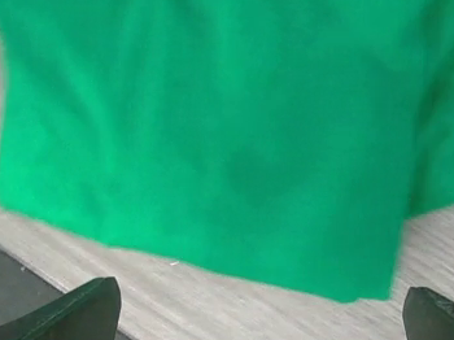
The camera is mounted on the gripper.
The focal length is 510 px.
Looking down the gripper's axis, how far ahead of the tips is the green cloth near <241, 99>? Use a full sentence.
Ignoring sideways offset, the green cloth near <241, 99> is ahead of the fingertips along the gripper's pointing direction by 10.1 cm.

